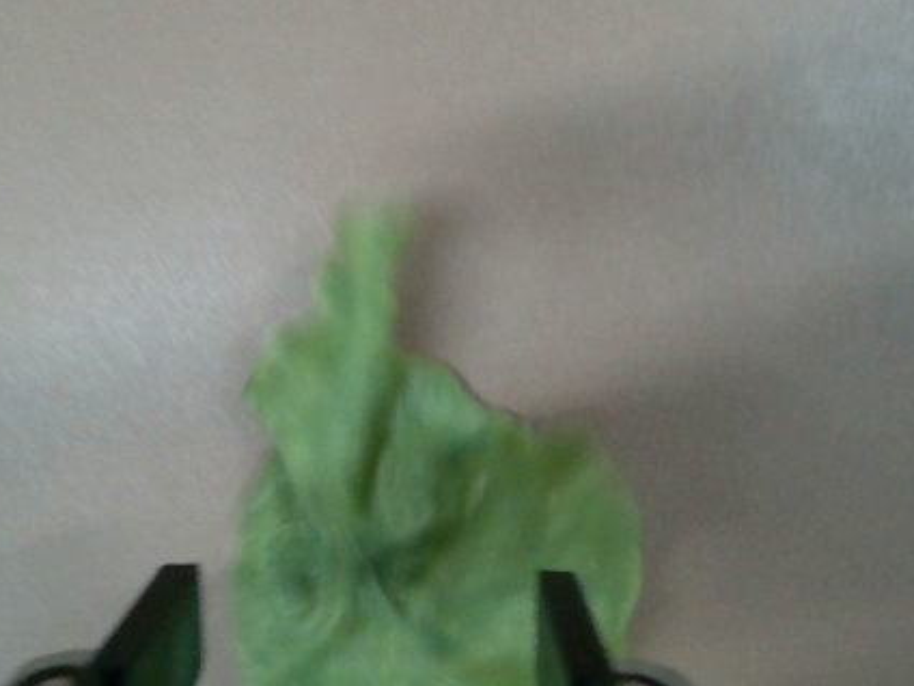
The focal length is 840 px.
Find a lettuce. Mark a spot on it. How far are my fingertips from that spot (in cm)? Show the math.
Where the fingertips would meet: pixel (368, 631), depth ≈ 16.4 cm
Lettuce: pixel (406, 510), depth ≈ 20.0 cm
Ahead = object depth - fingertip depth = 20.0 - 16.4 = 3.6 cm
Right of the fingertips ≈ 0.7 cm
Down from the fingertips ≈ -1.6 cm
Total distance = sqrt(ahead^2 + right^2 + down^2) = sqrt(3.6^2 + 0.7^2 + (-1.6)^2) = 4.0 cm
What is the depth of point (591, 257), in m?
0.203
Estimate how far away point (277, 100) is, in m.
0.204
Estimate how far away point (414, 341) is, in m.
0.207
